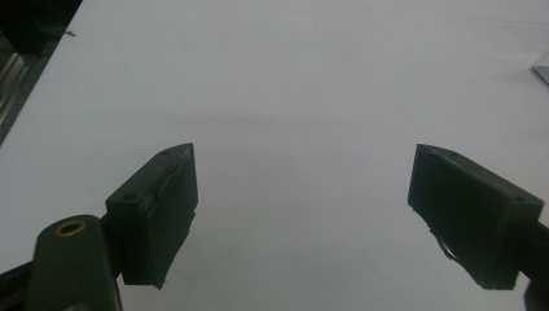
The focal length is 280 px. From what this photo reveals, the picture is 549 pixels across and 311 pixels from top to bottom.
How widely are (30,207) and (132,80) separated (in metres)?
0.087

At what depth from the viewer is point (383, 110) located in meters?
0.188

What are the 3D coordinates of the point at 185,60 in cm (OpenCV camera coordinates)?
(-6.0, -6.4, 18.8)

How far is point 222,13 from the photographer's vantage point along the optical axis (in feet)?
0.727

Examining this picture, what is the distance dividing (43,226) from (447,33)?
1.076 ft

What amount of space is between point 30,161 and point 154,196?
0.114 metres

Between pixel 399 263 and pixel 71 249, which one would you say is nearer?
pixel 71 249

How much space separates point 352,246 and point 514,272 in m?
0.071

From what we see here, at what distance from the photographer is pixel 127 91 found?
0.548 ft

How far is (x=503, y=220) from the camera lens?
6.5 centimetres

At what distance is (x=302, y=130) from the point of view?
0.553 feet

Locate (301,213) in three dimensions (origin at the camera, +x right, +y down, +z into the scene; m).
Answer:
(0.013, 0.028, 0.139)

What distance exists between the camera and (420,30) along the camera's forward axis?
25.5 centimetres

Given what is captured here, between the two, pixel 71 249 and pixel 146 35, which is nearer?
pixel 71 249

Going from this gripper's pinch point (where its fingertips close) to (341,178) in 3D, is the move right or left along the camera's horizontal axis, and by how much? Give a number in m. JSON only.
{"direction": "right", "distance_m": 0.026}

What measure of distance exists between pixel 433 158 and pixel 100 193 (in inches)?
5.51

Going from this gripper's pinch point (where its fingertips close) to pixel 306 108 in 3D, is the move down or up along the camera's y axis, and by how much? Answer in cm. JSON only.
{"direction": "up", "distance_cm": 3.2}

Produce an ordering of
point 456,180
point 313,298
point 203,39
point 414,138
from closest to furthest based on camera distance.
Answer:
point 456,180, point 313,298, point 414,138, point 203,39

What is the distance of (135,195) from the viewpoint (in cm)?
6.4

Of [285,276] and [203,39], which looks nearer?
[285,276]

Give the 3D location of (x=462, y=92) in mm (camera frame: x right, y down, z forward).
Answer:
(142, -48, 211)

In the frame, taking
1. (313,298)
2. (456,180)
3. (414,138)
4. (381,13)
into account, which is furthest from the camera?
(381,13)

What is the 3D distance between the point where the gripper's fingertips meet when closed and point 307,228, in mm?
41

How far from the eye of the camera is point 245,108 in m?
0.172

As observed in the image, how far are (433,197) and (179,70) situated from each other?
0.529 ft

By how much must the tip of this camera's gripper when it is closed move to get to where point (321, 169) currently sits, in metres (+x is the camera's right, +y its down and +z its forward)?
(0.016, 0.005, 0.043)

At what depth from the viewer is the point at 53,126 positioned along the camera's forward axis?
0.486 ft
